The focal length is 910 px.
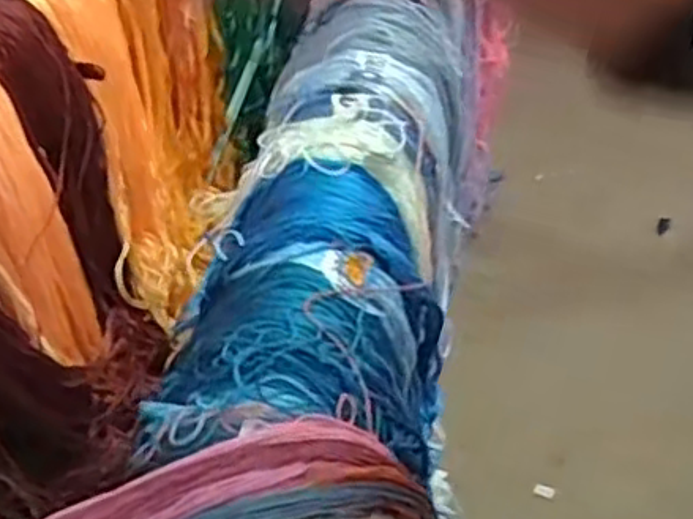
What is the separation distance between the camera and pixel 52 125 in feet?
1.397

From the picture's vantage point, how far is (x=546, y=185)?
1.815 m

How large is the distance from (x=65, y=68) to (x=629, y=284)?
1.659 metres

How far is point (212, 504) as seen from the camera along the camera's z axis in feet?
0.915

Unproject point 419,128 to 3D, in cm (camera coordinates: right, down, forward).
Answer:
(3.7, -6.7, 46.6)

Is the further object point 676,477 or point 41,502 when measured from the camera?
point 676,477

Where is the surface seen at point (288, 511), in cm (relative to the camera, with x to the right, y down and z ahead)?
(-1.8, 7.8, 28.2)

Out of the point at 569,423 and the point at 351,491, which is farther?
the point at 569,423

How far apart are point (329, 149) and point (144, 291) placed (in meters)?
0.164

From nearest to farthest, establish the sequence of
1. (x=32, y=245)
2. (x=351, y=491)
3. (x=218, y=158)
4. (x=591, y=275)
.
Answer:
1. (x=351, y=491)
2. (x=32, y=245)
3. (x=218, y=158)
4. (x=591, y=275)

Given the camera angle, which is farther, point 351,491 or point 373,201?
point 373,201

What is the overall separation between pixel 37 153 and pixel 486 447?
3.780 feet

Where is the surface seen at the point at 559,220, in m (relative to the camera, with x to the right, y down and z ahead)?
(0.421, -0.079, 1.850)

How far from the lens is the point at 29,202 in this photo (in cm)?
40.4

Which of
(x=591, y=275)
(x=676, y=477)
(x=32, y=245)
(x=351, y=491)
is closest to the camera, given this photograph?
(x=351, y=491)

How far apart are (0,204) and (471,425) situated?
1.167 meters

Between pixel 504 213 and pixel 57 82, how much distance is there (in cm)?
147.8

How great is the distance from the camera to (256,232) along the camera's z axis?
40.2 centimetres

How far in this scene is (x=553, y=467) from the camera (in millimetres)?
1450

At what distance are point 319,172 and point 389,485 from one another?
0.159 meters

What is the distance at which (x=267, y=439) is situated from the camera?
0.295m

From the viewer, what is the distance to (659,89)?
0.299m

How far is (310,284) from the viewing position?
1.212 ft
